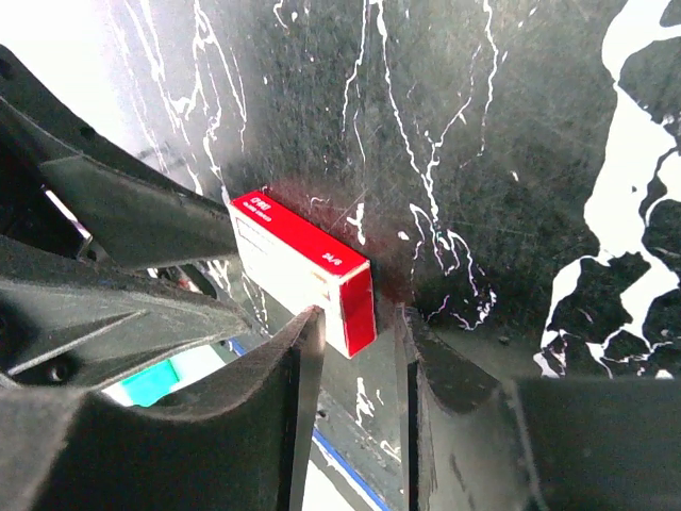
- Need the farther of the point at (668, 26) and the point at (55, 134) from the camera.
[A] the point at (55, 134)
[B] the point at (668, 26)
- A
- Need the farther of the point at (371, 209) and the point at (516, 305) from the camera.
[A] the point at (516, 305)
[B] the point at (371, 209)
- B
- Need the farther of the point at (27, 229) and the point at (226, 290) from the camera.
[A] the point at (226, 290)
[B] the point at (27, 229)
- A
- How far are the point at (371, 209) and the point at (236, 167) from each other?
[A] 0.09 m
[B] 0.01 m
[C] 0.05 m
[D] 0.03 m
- A
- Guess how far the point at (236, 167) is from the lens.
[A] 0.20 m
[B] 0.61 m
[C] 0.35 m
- A
